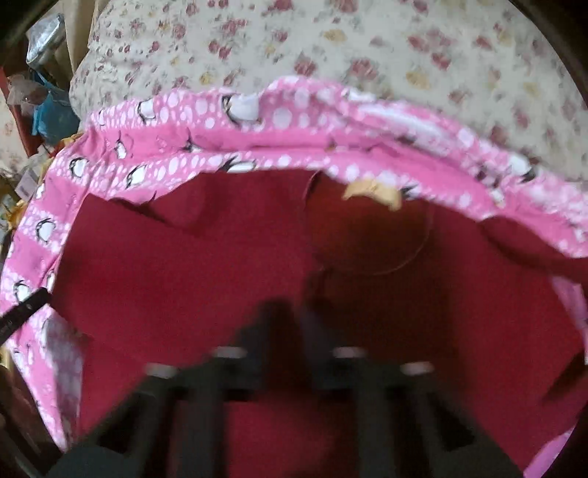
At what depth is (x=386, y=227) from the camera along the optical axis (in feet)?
0.511

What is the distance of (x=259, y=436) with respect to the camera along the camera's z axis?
0.088m

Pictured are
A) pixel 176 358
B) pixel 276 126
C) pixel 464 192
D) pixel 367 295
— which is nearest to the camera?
pixel 176 358

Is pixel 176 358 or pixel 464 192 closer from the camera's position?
pixel 176 358

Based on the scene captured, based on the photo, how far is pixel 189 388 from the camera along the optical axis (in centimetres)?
6.2

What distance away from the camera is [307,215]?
6.98 inches

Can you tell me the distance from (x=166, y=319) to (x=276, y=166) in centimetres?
18.2

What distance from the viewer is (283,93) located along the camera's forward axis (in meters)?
0.179

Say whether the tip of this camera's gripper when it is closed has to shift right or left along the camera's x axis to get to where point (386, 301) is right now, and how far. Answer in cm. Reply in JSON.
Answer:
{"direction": "right", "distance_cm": 6.1}

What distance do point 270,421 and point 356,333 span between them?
68mm

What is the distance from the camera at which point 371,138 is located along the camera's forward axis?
7.47 inches

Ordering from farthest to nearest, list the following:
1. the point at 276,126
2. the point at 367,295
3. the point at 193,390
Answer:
the point at 276,126
the point at 367,295
the point at 193,390

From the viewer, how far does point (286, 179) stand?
0.653ft

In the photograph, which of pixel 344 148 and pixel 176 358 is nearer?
pixel 176 358

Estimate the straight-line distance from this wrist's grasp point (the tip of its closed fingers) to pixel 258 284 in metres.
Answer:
0.027

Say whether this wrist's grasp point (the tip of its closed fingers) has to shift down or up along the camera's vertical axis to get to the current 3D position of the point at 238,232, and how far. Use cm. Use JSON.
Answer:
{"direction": "up", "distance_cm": 5.1}

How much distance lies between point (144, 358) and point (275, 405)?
0.086 meters

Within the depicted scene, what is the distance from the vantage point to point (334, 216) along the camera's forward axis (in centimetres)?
17.1

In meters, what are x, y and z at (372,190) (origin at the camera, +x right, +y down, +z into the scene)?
(0.074, -0.051, 0.174)

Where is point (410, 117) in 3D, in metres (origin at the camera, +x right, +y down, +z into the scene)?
(0.113, -0.120, 0.152)

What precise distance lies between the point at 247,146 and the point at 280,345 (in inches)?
8.41

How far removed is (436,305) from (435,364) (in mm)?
37

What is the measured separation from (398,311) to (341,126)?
177 mm

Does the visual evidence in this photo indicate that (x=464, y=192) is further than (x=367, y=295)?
Yes

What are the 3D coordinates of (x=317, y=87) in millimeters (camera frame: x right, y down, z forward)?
(32, -155, 171)

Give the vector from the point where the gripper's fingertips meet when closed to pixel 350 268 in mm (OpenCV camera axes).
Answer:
(42, -25, 14)

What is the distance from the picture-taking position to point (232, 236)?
16.9 centimetres
